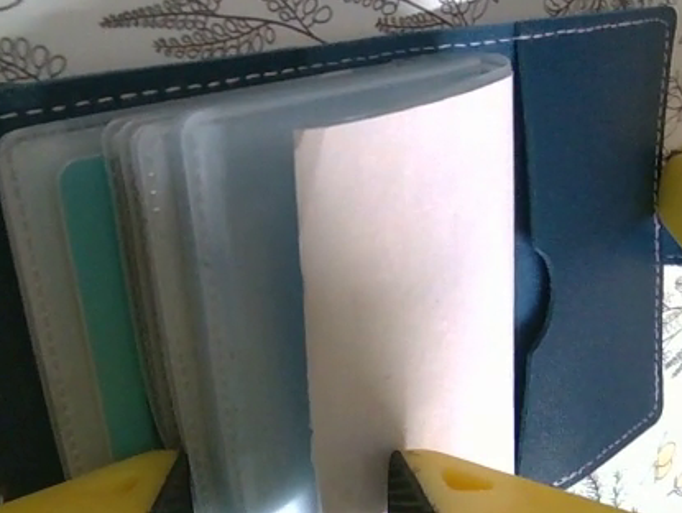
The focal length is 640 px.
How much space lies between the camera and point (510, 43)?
0.115 metres

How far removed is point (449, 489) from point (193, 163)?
0.048 m

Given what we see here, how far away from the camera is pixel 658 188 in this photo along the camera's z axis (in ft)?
0.517

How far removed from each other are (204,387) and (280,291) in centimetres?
1.6

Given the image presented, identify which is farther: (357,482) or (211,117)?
(357,482)

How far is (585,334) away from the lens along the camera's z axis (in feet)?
0.479

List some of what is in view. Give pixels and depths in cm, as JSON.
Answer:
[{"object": "card holder", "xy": [589, 178], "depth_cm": 13.6}, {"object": "teal card", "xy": [104, 293], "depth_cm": 7.9}, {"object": "pale tan credit card", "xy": [408, 277], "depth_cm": 9.0}]

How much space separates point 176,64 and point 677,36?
125 mm

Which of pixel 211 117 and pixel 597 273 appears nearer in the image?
pixel 211 117

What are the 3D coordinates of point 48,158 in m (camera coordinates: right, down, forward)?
(-0.035, -0.012, 0.073)

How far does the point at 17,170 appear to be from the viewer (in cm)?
7.3

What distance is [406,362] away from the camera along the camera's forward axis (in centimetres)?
9.4

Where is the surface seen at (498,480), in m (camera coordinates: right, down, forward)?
(0.019, 0.027, 0.080)

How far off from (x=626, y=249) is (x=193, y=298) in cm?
11.2

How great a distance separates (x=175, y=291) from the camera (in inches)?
3.02

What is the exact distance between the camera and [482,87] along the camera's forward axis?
0.091m

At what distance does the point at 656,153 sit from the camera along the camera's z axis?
0.154 m
